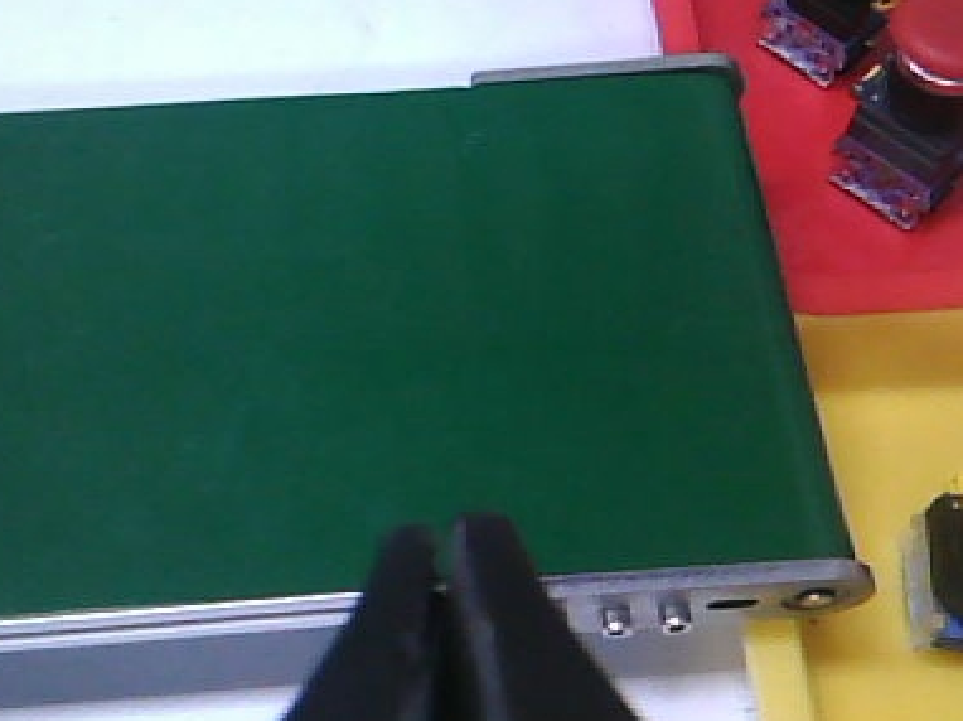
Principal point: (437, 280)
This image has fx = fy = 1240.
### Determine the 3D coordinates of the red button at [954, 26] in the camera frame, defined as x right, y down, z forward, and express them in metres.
(0.147, -0.072, 0.355)

